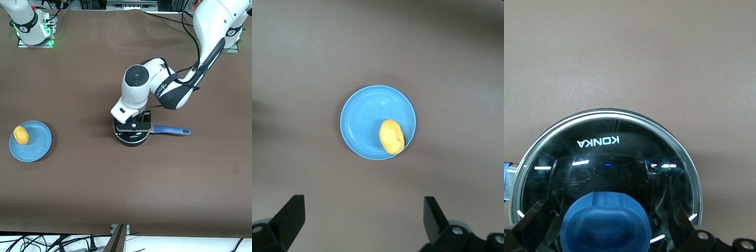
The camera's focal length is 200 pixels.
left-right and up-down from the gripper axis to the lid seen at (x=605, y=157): Left: 0.1 in / up: 1.5 in.
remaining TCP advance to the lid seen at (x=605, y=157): 0.3 in.
